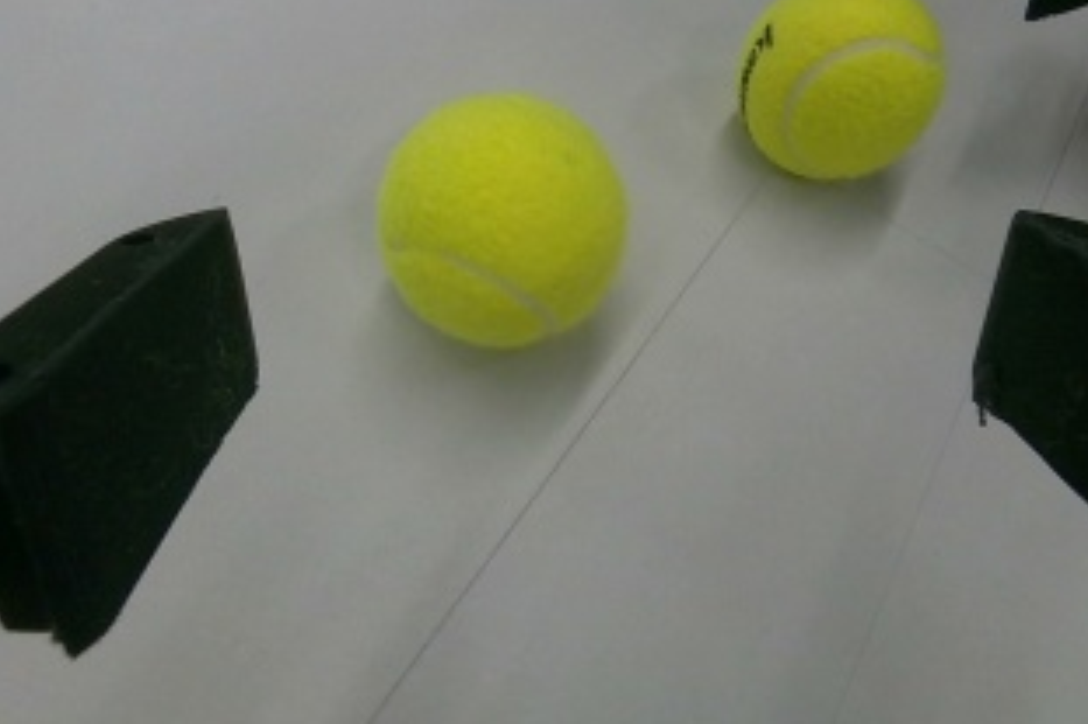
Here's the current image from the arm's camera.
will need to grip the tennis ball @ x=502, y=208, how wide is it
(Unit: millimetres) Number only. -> 61
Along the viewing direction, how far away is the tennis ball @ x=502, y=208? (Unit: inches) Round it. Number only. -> 7
